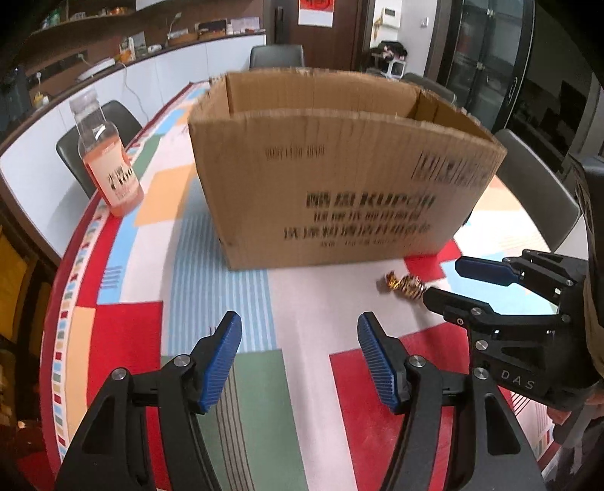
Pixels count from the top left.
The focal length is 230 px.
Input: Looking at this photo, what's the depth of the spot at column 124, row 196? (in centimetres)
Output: The depth is 24.8 cm.
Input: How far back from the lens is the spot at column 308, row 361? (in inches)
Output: I'd say 6.9 in.
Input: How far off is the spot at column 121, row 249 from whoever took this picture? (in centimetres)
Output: About 23.1 cm.
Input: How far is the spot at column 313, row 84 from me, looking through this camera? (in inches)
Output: The spot at column 313, row 84 sits about 7.7 in away.
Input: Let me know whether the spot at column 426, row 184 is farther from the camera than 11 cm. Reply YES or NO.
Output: YES
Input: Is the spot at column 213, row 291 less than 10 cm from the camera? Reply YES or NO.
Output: NO
